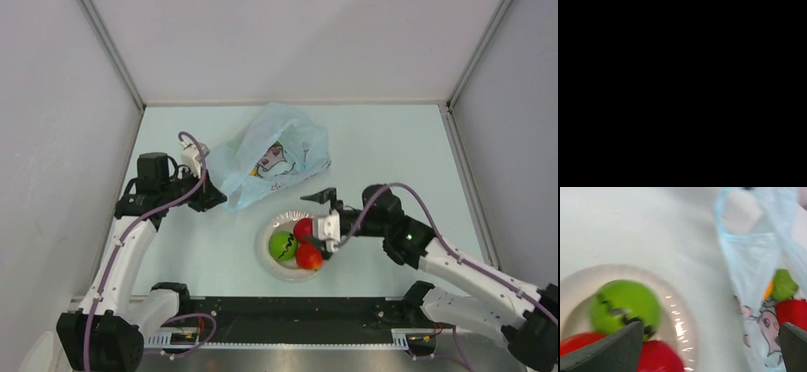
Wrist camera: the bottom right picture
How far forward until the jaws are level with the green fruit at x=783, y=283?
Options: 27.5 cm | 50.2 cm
27.5 cm
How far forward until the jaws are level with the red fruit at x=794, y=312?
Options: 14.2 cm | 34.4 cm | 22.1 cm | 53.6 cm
22.1 cm
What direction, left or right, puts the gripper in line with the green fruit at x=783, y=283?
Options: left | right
right
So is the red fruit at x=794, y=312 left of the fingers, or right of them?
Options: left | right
right
